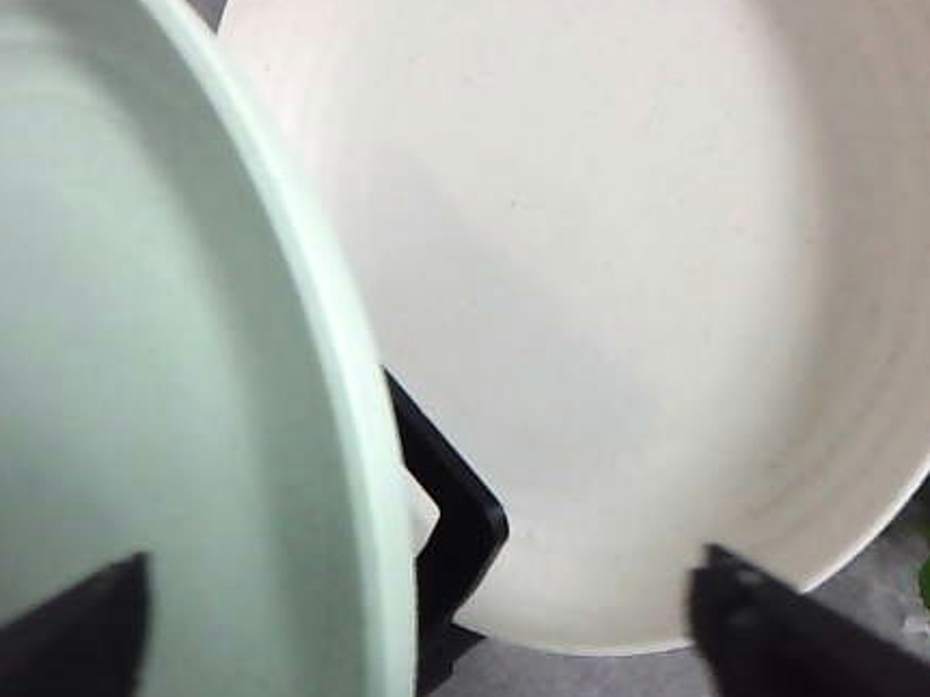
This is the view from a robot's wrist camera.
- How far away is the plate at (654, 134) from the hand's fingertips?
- 0.131 metres.
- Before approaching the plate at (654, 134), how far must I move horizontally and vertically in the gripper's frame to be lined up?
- Right 0.052 metres / up 0.047 metres.
